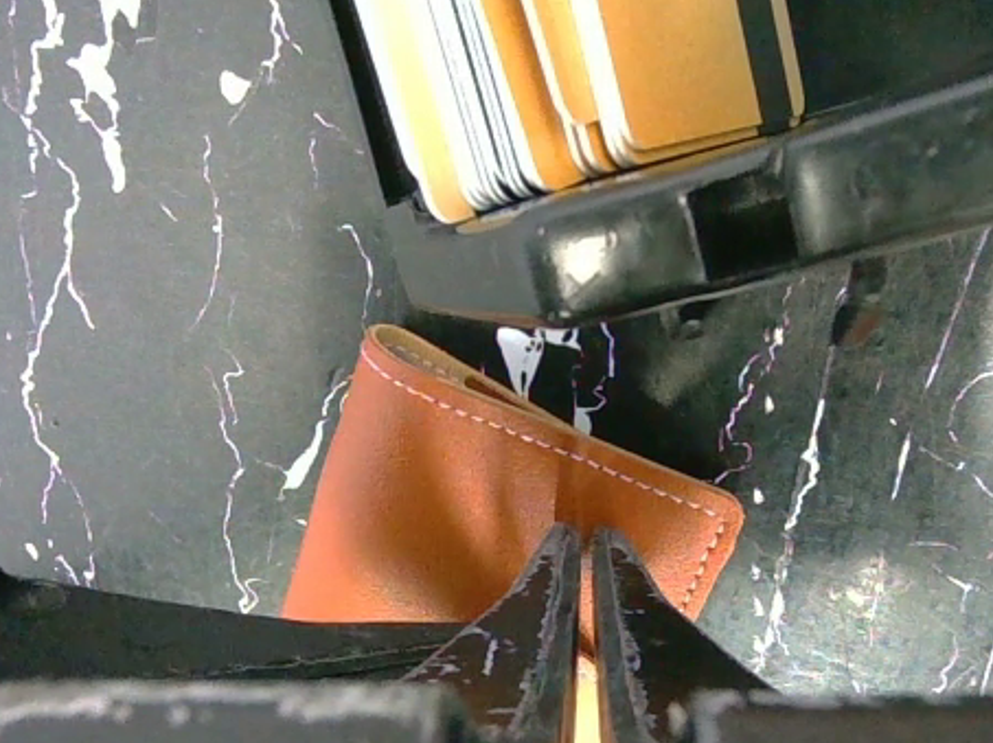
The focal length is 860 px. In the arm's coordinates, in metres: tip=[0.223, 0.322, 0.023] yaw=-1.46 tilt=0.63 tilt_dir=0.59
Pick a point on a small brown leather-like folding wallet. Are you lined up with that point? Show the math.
Small brown leather-like folding wallet: at (450, 476)
Spot straight below the gripper: (589, 553)
Gap right in the image ~ -0.025 m
Gap up in the image ~ 0.012 m
Image right, in the arm's axes = (cos(yaw), sin(yaw)) = (cos(-1.46), sin(-1.46)) = (0.111, -0.994)
Image up, in the arm's axes = (-sin(yaw), cos(yaw)) = (0.994, 0.111)
Move = gap right * image right + gap up * image up = -0.025 * (0.111, -0.994) + 0.012 * (0.994, 0.111) = (0.009, 0.026) m
Goal = tip + move = (0.223, 0.322) + (0.009, 0.026) = (0.232, 0.348) m
Length of the move = sqrt(0.009**2 + 0.026**2) = 0.028 m
Lined up (within 0.02 m)? 0.028 >= 0.02, so no
